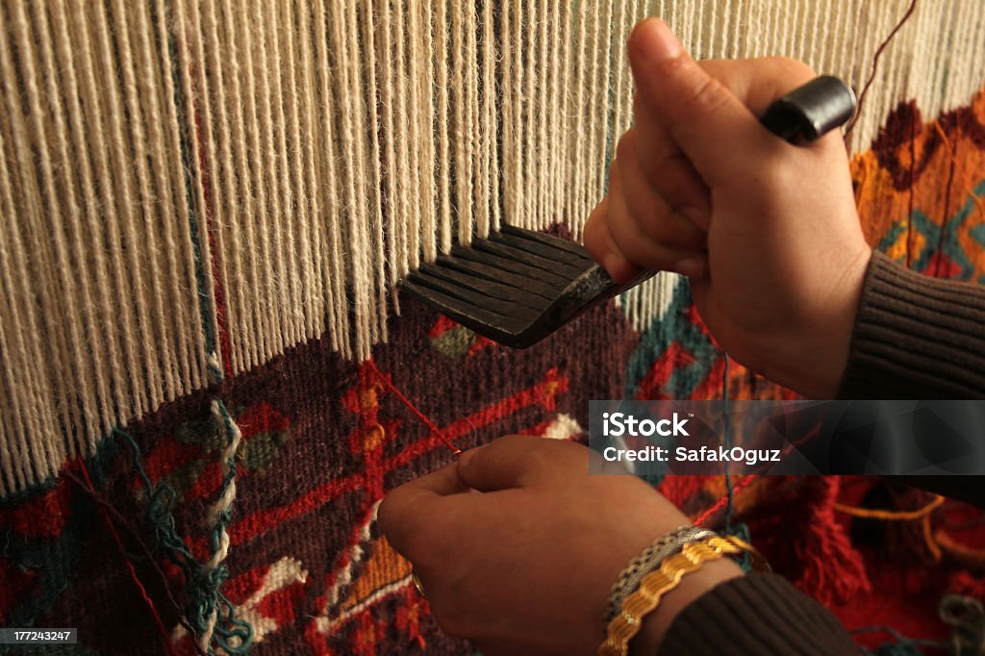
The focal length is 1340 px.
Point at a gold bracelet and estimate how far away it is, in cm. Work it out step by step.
Position in the image: (665, 585)
Edge pixels: (598, 652), (738, 538)
Apparent span = sqrt((738 - 598)^2 + (652 - 538)^2) = 181 px
Actual span ≈ 6.6 cm
Distance from the camera = focal length * actual span / apparent span = 1340 * 6.6 / 181 = 48.9 cm
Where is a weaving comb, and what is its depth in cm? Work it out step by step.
Position in the image: (564, 269)
Edge pixels: (449, 316), (851, 95)
Apparent span = sqrt((851 - 449)^2 + (316 - 95)^2) = 459 px
Actual span ≈ 19.6 cm
Distance from the camera = focal length * actual span / apparent span = 1340 * 19.6 / 459 = 57.2 cm
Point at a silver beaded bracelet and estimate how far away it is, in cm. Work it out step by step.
Position in the image: (650, 564)
Edge pixels: (603, 618), (696, 526)
Apparent span = sqrt((696 - 603)^2 + (618 - 526)^2) = 131 px
Actual span ≈ 4.8 cm
Distance from the camera = focal length * actual span / apparent span = 1340 * 4.8 / 131 = 49.1 cm
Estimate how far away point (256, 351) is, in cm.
57.8
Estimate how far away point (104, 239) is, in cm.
51.8
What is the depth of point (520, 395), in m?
0.712
